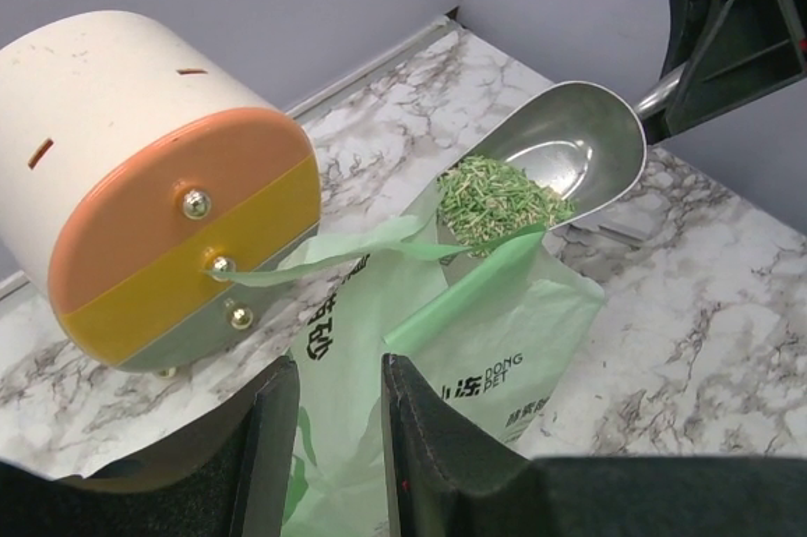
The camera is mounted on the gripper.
**Is the gripper going to be short of the mint-green bag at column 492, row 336 even after moving 0.04 m in the direction it points?**
Yes.

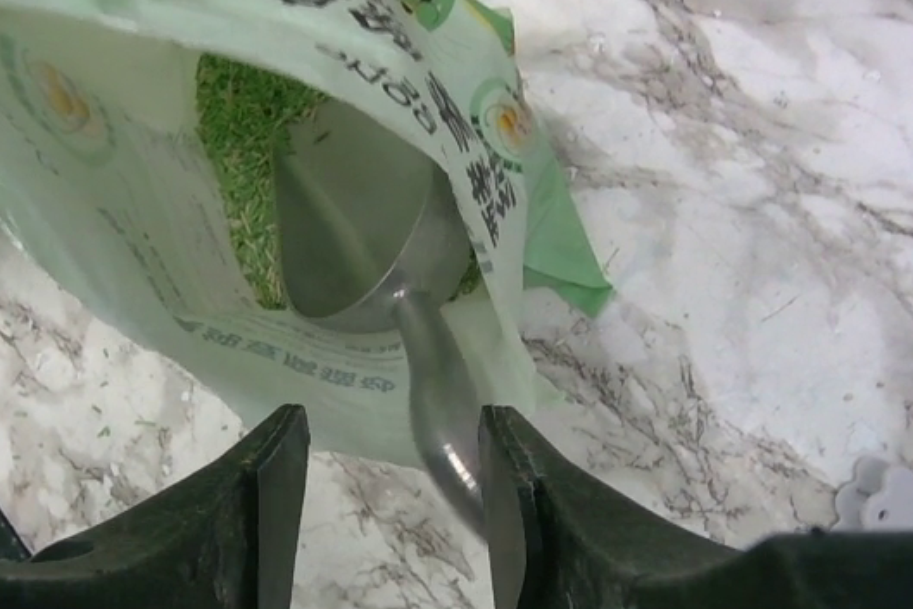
**Is the gripper going to be short of the bag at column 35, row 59 even after moving 0.2 m in the direction it points?**
No.

